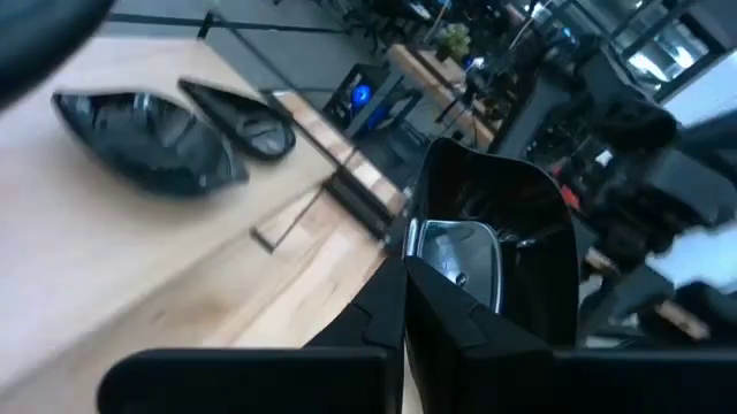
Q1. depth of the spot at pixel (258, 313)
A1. 39.5 cm.

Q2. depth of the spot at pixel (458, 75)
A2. 205.5 cm.

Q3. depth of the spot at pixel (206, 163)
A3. 23.2 cm.

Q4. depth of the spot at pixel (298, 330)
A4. 41.3 cm.

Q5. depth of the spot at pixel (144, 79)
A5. 29.1 cm.

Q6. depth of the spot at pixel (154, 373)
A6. 3.5 cm.

